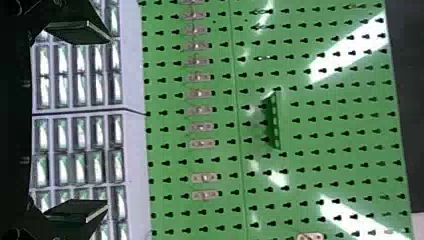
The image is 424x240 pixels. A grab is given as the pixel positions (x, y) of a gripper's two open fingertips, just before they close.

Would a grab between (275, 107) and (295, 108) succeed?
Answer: No

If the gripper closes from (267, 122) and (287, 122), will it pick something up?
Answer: Yes

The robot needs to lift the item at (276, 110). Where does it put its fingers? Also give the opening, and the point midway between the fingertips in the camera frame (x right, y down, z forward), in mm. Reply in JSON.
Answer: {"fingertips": [[265, 122], [289, 124]], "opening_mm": 68, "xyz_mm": [184, 4, 616]}

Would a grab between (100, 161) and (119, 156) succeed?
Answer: No

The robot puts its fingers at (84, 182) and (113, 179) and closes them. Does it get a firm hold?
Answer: Yes

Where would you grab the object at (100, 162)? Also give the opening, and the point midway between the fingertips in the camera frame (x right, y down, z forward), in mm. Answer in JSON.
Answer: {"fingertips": [[86, 169], [111, 162]], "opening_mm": 58, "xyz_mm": [-254, 98, 477]}

